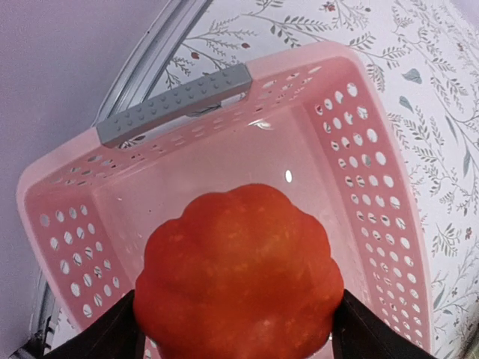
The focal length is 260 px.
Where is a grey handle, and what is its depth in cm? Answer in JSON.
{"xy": [176, 101], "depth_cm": 11.3}
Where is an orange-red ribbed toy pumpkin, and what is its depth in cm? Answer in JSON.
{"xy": [239, 273], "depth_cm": 6.9}
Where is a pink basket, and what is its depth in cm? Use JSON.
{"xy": [374, 173], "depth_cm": 14.8}
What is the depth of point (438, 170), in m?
0.221
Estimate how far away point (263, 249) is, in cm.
7.1
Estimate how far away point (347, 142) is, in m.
0.164
